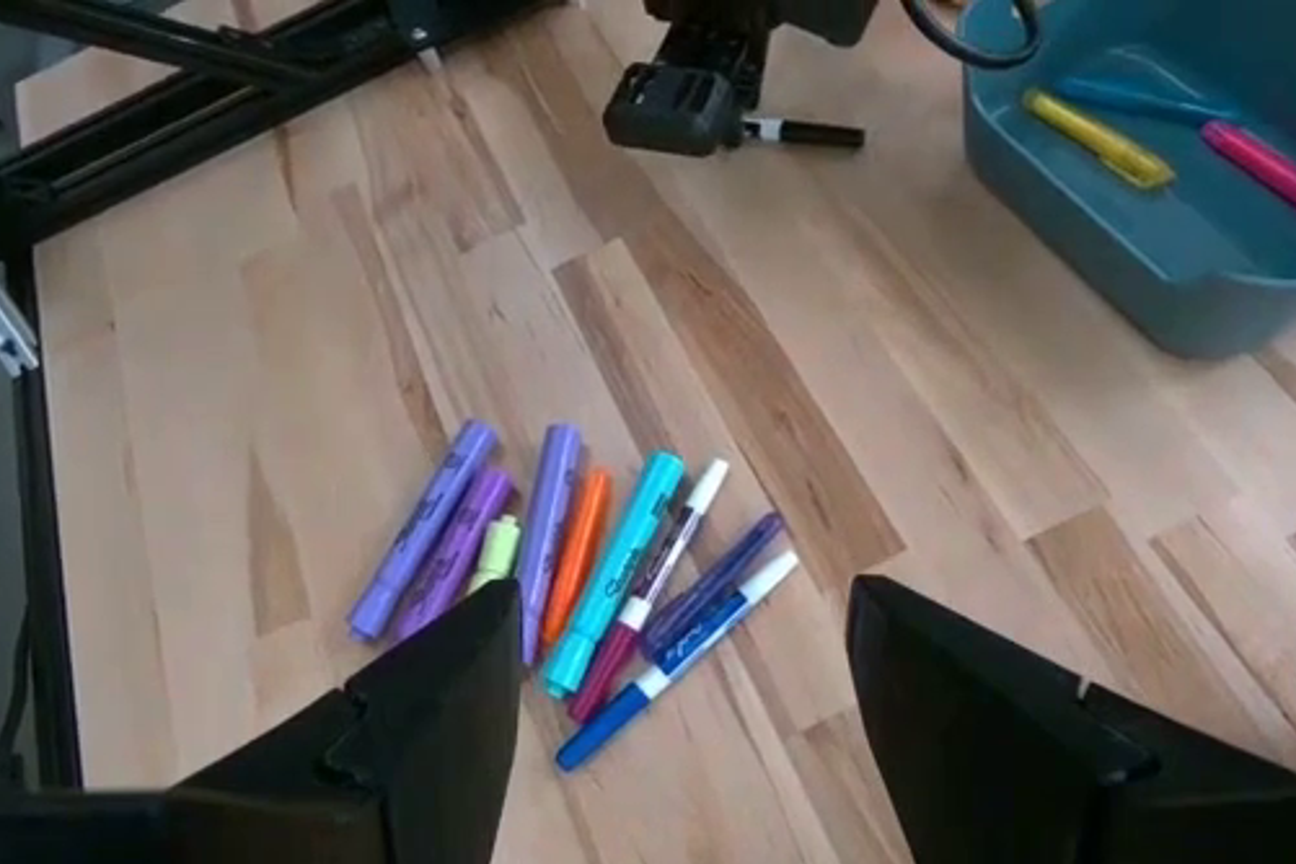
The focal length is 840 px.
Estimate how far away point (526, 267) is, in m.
0.48
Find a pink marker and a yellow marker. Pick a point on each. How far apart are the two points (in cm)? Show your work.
Pink marker: at (1230, 140), depth ≈ 41.0 cm
Yellow marker: at (1144, 169), depth ≈ 41.3 cm
Difference across the image ≈ 4.3 cm
Depth difference = 41.3 - 41.0 = 0.3 cm
Straight-line distance = √(difference across the image² + depth difference²) = √(4.3² + 0.3²) = 4.3 cm
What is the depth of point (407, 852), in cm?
6.4
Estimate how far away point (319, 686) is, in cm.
40.3
